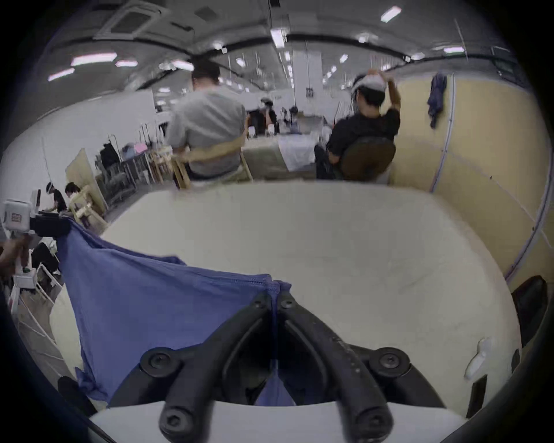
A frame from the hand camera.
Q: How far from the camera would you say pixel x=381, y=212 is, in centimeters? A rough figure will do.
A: The depth is 56 cm.
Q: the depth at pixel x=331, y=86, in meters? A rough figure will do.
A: Looks like 4.37 m.
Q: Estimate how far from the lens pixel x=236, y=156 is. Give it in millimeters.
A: The depth is 1098 mm.
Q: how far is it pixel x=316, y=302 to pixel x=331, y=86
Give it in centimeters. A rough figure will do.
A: 676 cm
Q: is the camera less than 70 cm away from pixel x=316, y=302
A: yes
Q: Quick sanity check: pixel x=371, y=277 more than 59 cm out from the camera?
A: no
